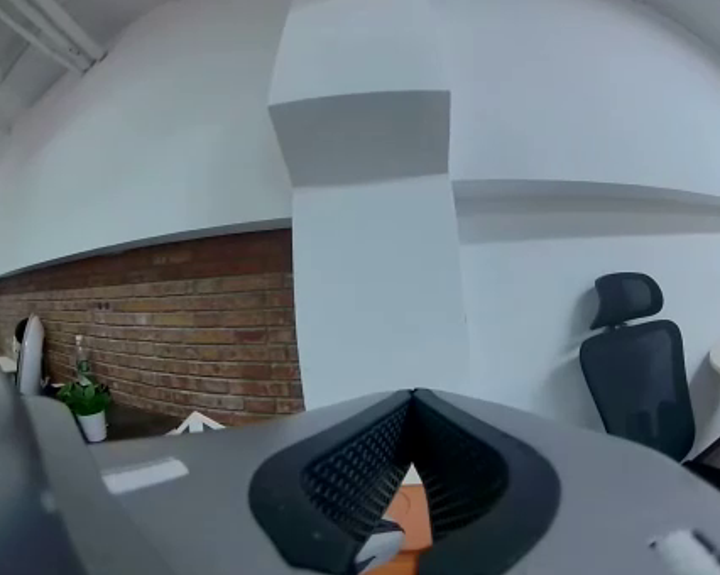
is point column 262, row 410 closer than 2000 mm to the camera
Write 1 for yes and 0 for no. 1
What's the camera's distance to point column 423, row 132 in mm? No need to be exact. Leave out the unit. 505
Camera-to-point column 506, row 266 range in mm? No need to be exact. Leave out the unit. 714
what's the real distance point column 506, row 266 to point column 350, row 334
Report lengths in mm. No need to be exact. Leave out the unit. 525
Guess how far point column 350, row 334 is from the lens. Report lengths in mm. No need to be exact. Leave out the unit. 611
